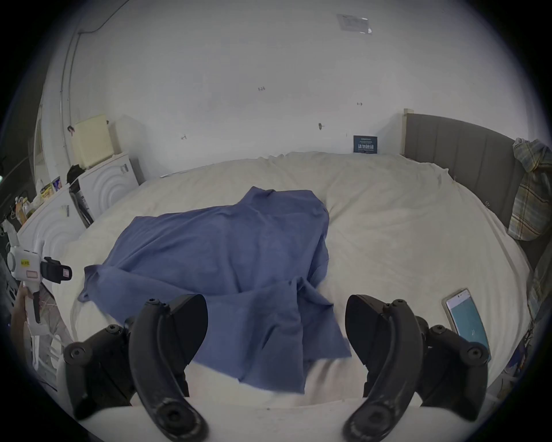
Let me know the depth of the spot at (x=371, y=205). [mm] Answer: 370mm.
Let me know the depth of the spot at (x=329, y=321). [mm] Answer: 172mm.
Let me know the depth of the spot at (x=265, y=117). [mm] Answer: 906mm.
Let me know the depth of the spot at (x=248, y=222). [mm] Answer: 365mm.
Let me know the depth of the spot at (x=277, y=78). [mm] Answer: 748mm.
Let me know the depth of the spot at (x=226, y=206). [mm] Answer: 442mm.
